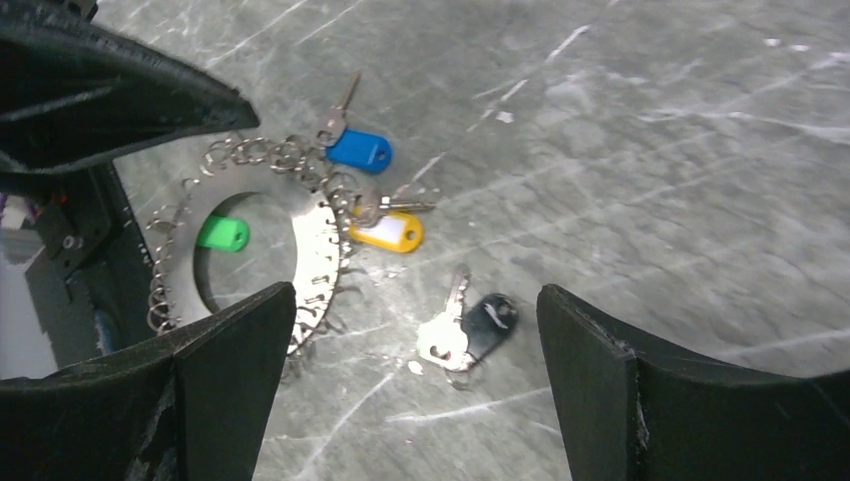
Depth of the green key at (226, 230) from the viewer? roughly 0.294 meters
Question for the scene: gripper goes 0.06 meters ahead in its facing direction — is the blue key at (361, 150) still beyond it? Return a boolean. true
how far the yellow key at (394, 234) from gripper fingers roughly 0.099 meters
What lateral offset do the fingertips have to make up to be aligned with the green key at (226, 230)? left by 0.135 meters
